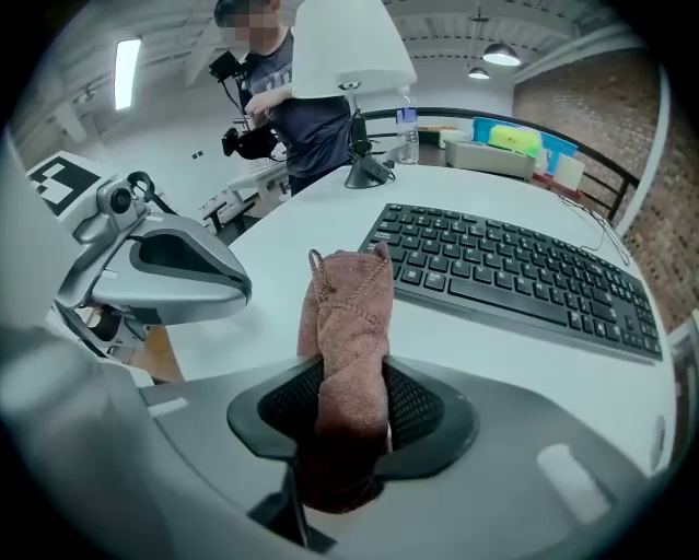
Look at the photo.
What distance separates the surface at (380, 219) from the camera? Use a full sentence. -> The distance between the lens and the surface at (380, 219) is 188 mm.
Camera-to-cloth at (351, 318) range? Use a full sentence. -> From the viewpoint of this photo, the cloth at (351, 318) is 107 mm away.
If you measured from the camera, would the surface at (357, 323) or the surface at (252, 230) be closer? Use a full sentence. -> Comparing how far the surface at (357, 323) and the surface at (252, 230) are from the camera, the nearer is the surface at (357, 323).
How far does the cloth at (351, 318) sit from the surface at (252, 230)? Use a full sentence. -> Taking depth into account, the surface at (252, 230) and the cloth at (351, 318) are 296 mm apart.
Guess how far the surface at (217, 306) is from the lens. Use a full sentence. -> From where the picture was taken, the surface at (217, 306) is about 84 mm away.
